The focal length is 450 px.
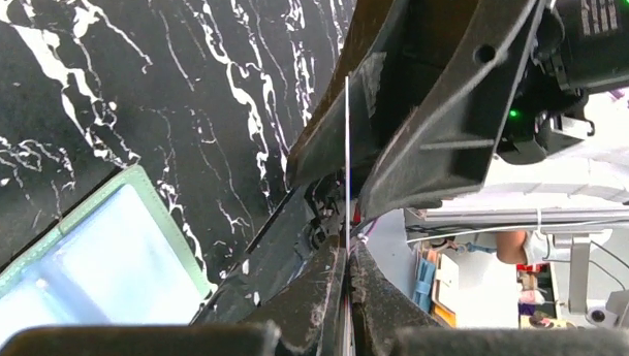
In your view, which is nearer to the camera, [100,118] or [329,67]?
[100,118]

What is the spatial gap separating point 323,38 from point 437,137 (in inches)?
15.55

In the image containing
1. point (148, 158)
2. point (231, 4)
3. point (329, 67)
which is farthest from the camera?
point (329, 67)

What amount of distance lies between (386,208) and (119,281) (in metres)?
0.16

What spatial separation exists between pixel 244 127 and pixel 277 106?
2.52 inches

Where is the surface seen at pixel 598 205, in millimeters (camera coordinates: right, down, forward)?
(481, 47, 713)

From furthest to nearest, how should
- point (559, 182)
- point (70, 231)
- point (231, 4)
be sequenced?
point (559, 182) > point (231, 4) > point (70, 231)

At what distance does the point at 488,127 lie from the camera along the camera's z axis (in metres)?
0.20

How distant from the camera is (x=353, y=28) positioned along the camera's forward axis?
0.20 metres

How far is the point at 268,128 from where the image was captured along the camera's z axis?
40.9 centimetres

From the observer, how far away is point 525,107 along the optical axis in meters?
0.30

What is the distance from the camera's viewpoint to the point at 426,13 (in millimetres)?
208

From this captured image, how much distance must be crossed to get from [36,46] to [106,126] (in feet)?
0.16

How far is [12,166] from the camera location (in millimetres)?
207

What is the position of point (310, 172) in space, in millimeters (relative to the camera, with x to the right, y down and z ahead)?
(-1, -2, 182)

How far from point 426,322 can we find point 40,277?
0.20 metres

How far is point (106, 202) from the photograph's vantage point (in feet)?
0.80

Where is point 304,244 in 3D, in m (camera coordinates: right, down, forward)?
(-0.010, 0.068, 0.461)

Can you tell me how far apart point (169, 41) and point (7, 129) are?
0.12 metres

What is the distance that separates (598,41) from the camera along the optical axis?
22.9 centimetres

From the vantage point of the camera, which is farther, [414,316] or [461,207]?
[461,207]

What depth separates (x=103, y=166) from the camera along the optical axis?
0.819 feet

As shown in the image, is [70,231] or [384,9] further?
[70,231]
